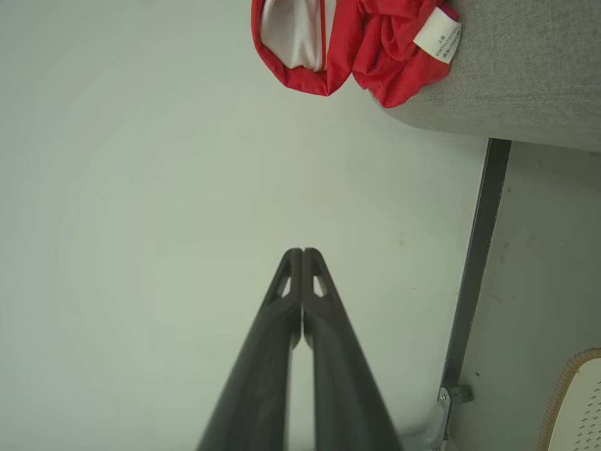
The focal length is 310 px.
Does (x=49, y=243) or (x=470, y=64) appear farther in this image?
(x=49, y=243)

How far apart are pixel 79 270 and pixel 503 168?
2.857 ft

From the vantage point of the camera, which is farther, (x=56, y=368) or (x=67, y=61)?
(x=56, y=368)

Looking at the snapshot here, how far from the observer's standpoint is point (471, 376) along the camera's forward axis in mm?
768

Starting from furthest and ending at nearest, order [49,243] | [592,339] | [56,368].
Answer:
1. [56,368]
2. [49,243]
3. [592,339]

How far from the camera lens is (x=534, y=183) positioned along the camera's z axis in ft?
1.842

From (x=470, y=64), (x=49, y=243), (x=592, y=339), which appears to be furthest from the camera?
(x=49, y=243)

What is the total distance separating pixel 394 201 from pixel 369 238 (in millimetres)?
93

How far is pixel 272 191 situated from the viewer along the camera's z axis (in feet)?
1.956

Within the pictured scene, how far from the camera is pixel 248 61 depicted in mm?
517

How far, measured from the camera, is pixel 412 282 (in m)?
0.705

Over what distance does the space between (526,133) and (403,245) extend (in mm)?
464

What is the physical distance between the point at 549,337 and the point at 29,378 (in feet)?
3.562

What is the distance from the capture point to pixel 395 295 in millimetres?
712

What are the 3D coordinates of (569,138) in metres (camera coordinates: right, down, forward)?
(0.173, -0.056, 0.191)

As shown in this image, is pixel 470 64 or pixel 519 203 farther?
pixel 519 203

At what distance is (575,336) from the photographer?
48.2cm

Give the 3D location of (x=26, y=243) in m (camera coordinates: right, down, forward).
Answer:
(-0.495, 0.034, 0.566)

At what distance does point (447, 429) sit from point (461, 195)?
0.708m

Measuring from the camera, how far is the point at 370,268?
679 millimetres

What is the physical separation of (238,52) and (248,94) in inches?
2.36

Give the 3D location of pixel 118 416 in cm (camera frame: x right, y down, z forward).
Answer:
(-44.7, 46.9, 73.1)

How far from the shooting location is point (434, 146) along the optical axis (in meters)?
0.602
